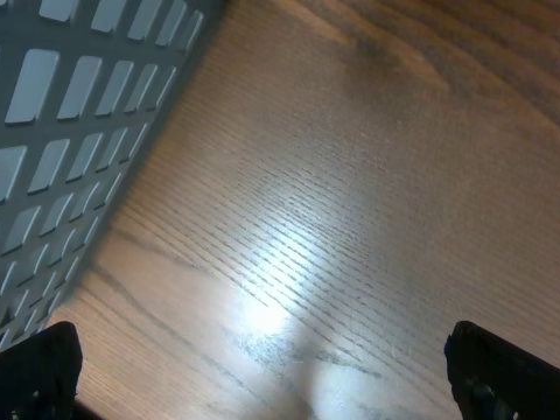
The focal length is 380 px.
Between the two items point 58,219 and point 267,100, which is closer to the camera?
point 58,219

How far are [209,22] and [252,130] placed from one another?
0.225ft

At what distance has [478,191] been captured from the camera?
0.224 metres

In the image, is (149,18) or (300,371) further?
(300,371)

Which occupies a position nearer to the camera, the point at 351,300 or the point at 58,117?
the point at 58,117

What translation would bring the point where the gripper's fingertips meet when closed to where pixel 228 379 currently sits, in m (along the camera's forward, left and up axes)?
(0.204, 0.036, -0.101)

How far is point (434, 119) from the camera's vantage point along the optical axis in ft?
0.725

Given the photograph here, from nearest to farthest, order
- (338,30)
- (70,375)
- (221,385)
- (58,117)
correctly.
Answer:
(70,375) < (58,117) < (338,30) < (221,385)

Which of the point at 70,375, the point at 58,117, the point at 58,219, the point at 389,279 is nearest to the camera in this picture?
the point at 70,375

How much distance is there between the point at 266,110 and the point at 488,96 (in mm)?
127

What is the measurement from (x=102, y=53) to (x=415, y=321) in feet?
0.763

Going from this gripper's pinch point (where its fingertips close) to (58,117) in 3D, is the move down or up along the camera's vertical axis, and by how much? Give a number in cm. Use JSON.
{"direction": "up", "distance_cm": 7.0}

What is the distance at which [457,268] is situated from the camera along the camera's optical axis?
9.32 inches

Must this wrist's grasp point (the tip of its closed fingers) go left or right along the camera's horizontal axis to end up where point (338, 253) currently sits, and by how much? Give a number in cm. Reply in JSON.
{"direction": "right", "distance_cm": 4.4}

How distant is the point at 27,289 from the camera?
0.221 meters

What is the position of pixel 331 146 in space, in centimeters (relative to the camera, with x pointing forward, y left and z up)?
(23.8, -3.2, 4.0)

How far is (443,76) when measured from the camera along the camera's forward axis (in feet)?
0.705

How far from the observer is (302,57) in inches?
9.08

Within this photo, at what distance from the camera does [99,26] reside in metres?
0.126

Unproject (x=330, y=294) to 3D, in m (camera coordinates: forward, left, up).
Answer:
(0.261, -0.034, -0.058)

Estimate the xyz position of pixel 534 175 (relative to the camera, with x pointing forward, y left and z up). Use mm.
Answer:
(215, -141, 19)

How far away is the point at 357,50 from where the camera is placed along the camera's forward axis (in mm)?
222

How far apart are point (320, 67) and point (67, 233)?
0.183 meters

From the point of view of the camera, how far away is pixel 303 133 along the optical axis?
241mm

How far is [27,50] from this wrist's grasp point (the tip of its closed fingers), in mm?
104

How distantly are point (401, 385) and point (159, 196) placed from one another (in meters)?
0.218

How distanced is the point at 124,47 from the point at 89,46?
24mm
